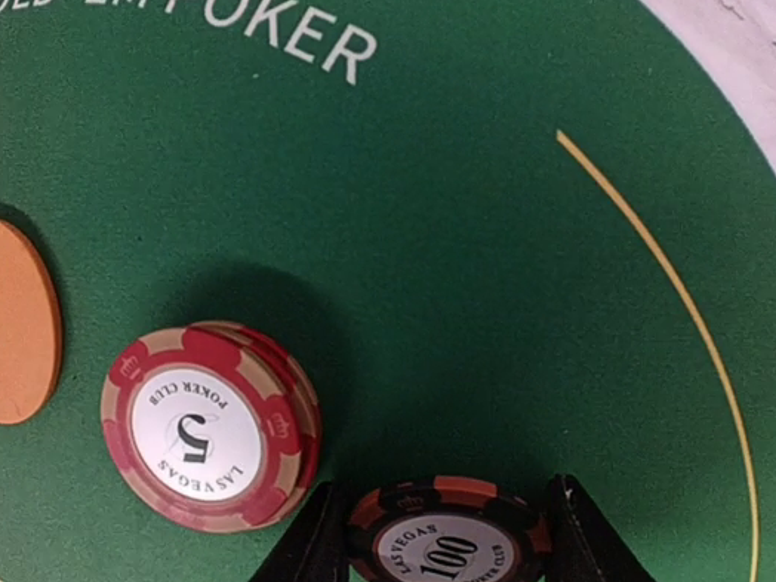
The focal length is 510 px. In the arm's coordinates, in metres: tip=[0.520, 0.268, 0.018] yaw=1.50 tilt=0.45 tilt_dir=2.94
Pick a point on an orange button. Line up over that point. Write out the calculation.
Orange button: pixel (19, 314)
Going straight down, the gripper lands at: (446, 506)
Gap right in the image ≈ -0.093 m
Gap up in the image ≈ 0.039 m
Image right, in the arm's axes = (cos(yaw), sin(yaw)) = (cos(1.50), sin(1.50)) = (0.071, 0.997)
Image up, in the arm's axes = (-sin(yaw), cos(yaw)) = (-0.997, 0.071)
Move = gap right * image right + gap up * image up = -0.093 * (0.071, 0.997) + 0.039 * (-0.997, 0.071) = (-0.045, -0.090) m
New position = tip + move = (0.520, 0.268) + (-0.045, -0.090) = (0.475, 0.178) m
Distance to move = sqrt((-0.045)^2 + (-0.090)^2) = 0.101 m
Lined up before the move (within 0.02 m)? 0.101 >= 0.02, so no
